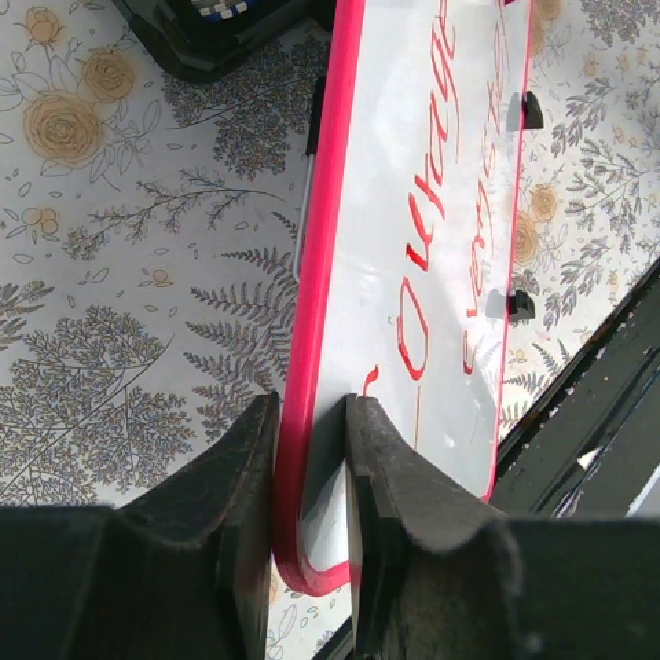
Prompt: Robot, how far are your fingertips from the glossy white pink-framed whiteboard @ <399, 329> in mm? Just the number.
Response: 46

